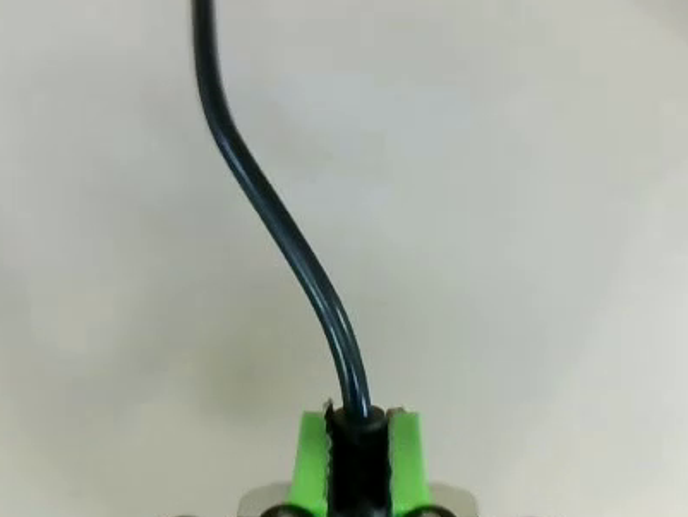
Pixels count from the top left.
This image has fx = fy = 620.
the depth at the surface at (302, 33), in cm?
25.8 centimetres

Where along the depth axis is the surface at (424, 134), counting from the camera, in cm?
27.6 centimetres

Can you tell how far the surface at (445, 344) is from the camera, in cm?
29.7 centimetres

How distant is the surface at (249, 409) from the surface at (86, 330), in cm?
8.5 centimetres

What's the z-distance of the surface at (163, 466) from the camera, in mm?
283 millimetres

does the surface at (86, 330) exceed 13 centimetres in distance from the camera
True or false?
True

